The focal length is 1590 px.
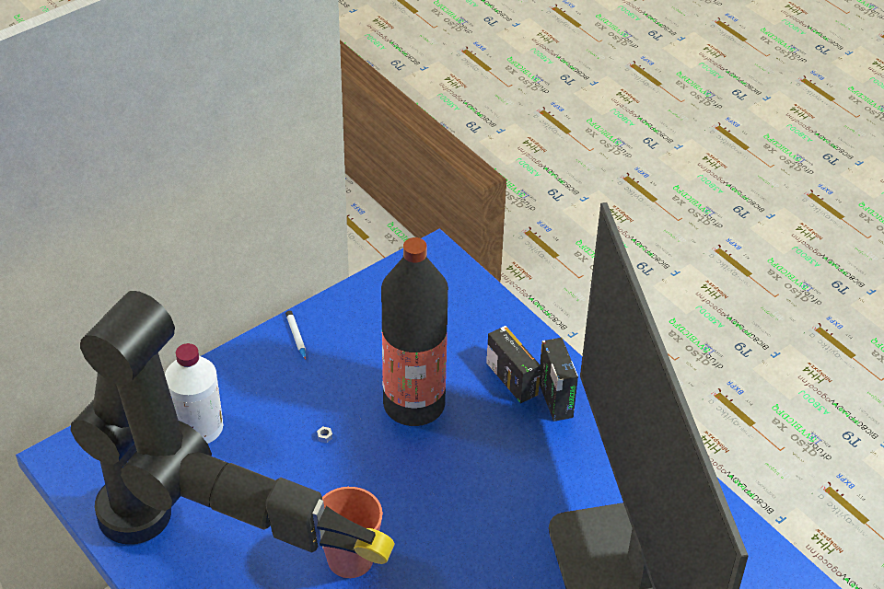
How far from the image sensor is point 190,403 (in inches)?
83.77

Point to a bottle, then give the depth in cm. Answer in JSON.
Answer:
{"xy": [414, 338], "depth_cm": 209.1}

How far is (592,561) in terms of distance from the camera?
2.060m

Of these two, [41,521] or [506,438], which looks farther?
[41,521]

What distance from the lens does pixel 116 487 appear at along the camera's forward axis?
2020mm

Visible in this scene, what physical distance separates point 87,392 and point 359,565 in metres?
0.790

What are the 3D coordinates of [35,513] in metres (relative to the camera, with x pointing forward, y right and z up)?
(2.727, -0.697, -0.376)

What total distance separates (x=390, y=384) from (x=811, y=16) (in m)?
2.496

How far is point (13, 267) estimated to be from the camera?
2353mm

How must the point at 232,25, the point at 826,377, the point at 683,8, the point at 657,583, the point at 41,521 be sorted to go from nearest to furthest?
the point at 657,583 → the point at 232,25 → the point at 41,521 → the point at 826,377 → the point at 683,8

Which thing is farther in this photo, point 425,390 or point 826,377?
point 826,377

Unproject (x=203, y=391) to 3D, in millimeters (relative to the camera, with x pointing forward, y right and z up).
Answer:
(2121, -317, -129)

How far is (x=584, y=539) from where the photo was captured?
208.3cm

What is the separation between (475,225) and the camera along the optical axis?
133.65 inches

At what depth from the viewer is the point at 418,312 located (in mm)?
2056

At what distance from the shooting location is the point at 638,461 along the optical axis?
1.912 metres

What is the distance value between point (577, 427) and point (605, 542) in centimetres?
20.2

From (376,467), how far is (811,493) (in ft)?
4.273
